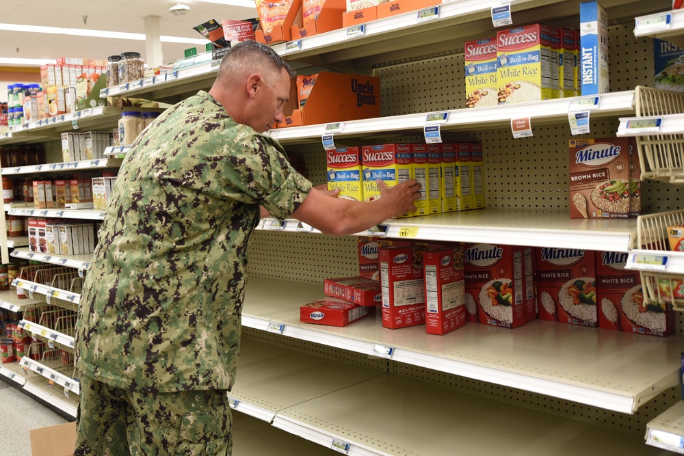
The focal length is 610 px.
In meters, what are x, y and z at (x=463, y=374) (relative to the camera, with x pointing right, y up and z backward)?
(0.39, -0.47, -1.96)

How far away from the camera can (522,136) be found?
1.77 meters

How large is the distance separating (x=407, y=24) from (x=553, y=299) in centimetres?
116

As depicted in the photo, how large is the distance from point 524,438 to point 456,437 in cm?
25

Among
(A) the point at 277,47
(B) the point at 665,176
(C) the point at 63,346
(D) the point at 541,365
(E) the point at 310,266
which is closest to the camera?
(B) the point at 665,176

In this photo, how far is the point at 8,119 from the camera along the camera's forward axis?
17.3 ft

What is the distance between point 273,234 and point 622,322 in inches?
85.1

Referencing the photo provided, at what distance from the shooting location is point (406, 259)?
8.00ft

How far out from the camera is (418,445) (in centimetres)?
228

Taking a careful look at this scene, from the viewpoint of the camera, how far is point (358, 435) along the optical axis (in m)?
2.40

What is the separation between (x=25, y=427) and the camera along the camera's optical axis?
431 cm

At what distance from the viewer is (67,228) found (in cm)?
451

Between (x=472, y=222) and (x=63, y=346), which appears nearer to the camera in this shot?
(x=472, y=222)

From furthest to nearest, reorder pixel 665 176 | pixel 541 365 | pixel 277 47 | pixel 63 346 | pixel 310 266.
pixel 63 346, pixel 310 266, pixel 277 47, pixel 541 365, pixel 665 176

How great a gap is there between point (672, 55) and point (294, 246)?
2.24 meters

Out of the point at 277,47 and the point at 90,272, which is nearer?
the point at 90,272

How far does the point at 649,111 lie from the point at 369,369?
1997 mm

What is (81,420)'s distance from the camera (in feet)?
6.98

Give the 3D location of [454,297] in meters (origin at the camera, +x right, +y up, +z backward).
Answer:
(0.43, -0.27, -2.37)

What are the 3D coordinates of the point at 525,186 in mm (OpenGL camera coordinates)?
(749, 170, -2500)

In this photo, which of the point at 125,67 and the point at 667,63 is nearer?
the point at 667,63

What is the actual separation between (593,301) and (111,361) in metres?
1.67

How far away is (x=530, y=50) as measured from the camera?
190cm
